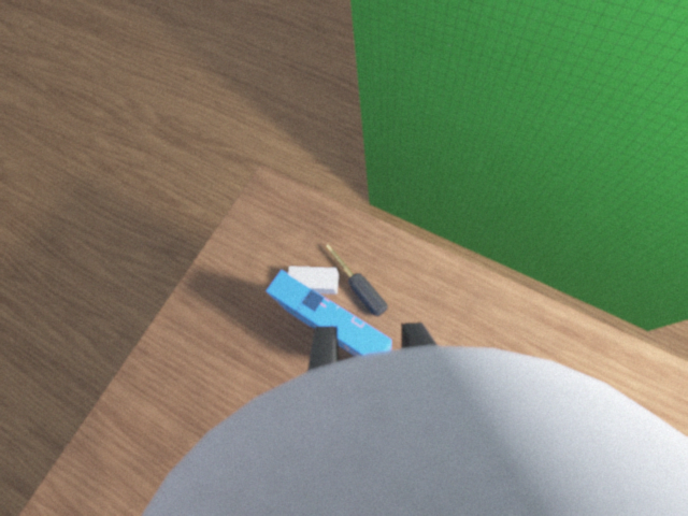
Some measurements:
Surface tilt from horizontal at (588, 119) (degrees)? 90
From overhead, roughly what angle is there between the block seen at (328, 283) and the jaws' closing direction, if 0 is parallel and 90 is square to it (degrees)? 6
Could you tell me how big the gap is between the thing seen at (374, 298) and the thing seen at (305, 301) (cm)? 2.8
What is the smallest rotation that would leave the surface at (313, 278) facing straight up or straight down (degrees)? 0
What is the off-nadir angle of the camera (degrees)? 20
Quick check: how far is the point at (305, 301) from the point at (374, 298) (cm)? 11.9
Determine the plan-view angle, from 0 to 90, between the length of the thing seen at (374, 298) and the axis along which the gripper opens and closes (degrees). 54
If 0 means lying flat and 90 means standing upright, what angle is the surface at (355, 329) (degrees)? 0
